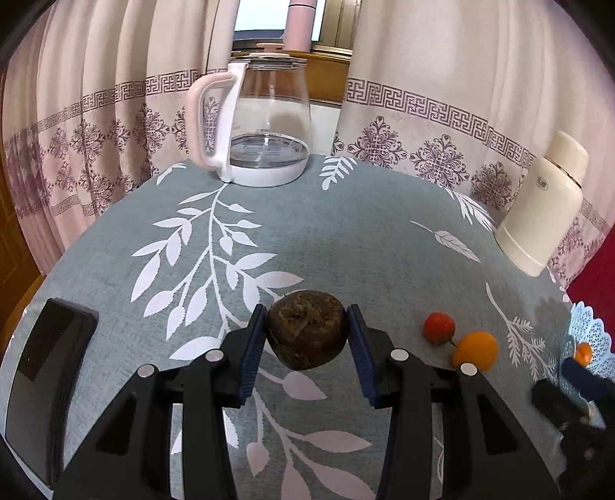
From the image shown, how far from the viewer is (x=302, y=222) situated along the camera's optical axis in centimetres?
26.5

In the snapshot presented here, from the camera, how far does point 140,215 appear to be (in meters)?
0.228

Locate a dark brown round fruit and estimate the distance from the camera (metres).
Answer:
(307, 329), 0.102 metres

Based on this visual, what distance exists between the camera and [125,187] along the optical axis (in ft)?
1.655

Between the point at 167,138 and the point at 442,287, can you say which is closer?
the point at 442,287

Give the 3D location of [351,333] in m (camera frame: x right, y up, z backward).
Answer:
(0.021, -0.038, -0.104)

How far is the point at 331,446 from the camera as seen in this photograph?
106 mm

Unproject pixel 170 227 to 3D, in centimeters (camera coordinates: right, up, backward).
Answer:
(-14.4, 2.7, -22.3)

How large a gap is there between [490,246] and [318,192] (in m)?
0.296

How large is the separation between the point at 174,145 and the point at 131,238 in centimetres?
37.9

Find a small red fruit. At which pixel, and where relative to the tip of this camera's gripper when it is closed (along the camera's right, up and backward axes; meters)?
(438,327), offset (0.107, -0.026, -0.030)

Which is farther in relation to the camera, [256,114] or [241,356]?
[256,114]

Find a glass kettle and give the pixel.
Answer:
(265, 127)

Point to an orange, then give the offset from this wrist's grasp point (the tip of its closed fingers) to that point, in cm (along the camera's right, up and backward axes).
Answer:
(474, 349), offset (13.0, -4.0, -0.4)

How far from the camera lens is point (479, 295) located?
0.210 m

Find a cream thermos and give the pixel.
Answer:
(542, 207)

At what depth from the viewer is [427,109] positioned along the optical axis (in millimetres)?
384

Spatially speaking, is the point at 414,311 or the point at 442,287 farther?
the point at 442,287

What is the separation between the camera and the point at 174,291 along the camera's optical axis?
171mm

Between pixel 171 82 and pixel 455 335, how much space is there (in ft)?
2.165

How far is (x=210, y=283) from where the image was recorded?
185mm

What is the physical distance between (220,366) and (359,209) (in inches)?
10.62
